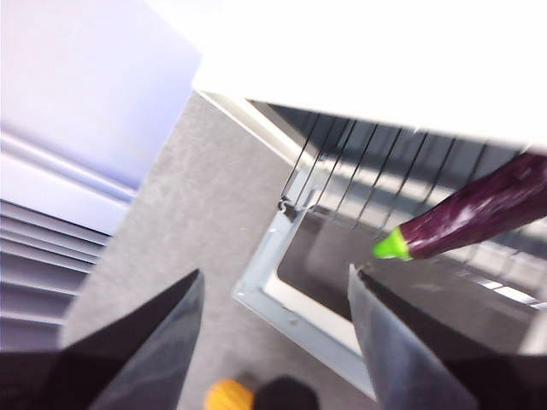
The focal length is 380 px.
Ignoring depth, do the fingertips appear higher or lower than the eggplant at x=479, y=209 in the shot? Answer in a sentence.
In the shot, the fingertips appear lower than the eggplant at x=479, y=209.

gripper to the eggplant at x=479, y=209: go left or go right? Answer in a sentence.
To line up with the eggplant at x=479, y=209, the gripper must shift right.

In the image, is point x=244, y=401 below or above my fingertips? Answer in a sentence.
In the image, point x=244, y=401 is below the fingertips.

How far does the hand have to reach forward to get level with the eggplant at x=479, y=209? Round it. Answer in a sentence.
For the fingertips to be even with the eggplant at x=479, y=209, the arm must advance 0.10 metres.

